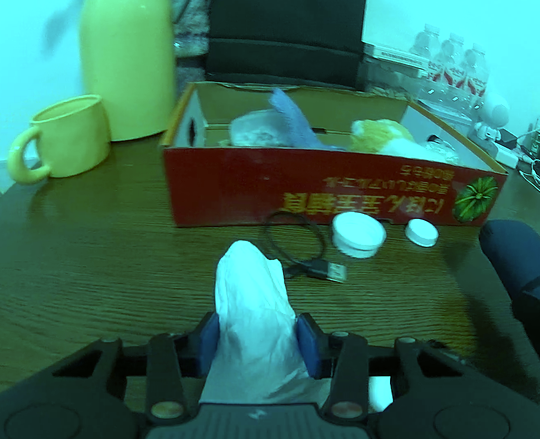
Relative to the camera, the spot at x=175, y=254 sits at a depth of 21.7 cm.
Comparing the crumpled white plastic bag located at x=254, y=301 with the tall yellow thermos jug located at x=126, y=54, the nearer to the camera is the crumpled white plastic bag.
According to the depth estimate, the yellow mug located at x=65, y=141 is 27.9 cm from the camera.
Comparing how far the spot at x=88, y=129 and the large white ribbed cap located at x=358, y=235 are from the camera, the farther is the spot at x=88, y=129.
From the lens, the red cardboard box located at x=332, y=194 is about 23.6 cm away.
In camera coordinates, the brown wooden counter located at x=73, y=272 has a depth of 19.2 cm.
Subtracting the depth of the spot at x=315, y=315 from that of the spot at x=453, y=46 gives 29.4 cm.
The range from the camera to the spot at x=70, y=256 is 20.5 cm.
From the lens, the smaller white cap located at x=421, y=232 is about 24.8 cm away.
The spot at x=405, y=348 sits 8.7 cm from the camera.
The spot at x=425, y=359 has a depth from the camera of 8.0 cm.
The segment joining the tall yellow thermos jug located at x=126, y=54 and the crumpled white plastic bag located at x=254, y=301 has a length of 35.1 cm.
